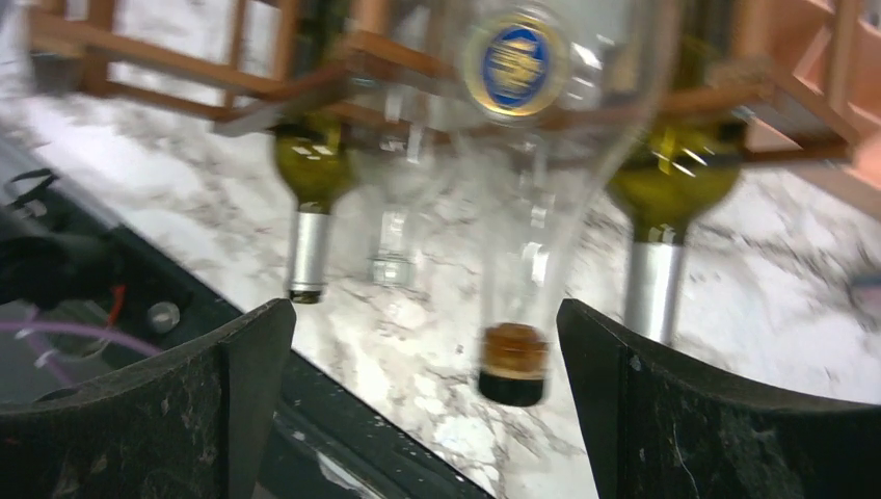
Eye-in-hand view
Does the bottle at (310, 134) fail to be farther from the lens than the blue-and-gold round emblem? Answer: no
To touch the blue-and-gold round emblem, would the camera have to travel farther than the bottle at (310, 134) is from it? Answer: no
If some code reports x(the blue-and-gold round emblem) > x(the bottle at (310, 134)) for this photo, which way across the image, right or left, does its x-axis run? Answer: right
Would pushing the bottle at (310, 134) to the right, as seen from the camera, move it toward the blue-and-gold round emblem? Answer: yes
